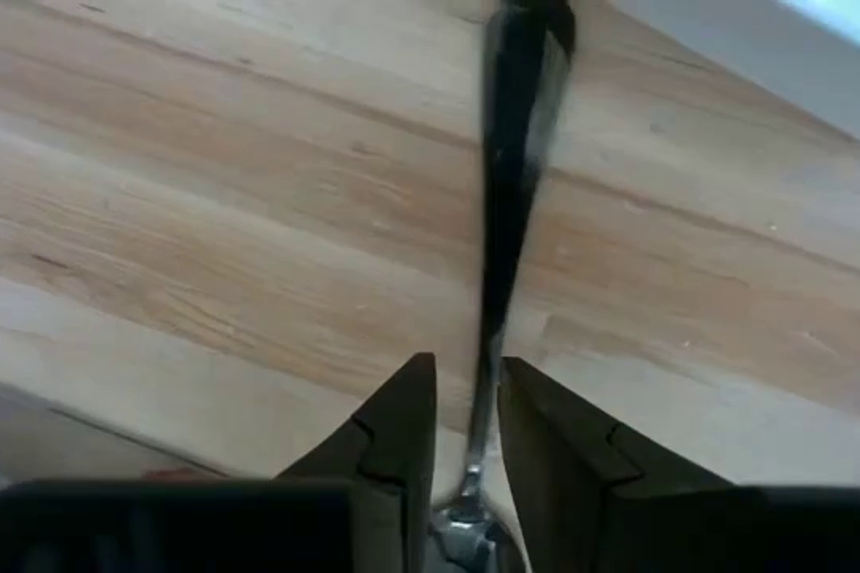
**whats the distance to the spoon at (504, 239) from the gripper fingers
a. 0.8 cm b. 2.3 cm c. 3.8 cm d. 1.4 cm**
c

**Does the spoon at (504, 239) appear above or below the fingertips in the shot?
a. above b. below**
a

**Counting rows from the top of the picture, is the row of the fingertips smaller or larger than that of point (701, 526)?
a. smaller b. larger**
a

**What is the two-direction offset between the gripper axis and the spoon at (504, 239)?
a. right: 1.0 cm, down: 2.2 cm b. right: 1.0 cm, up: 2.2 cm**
b

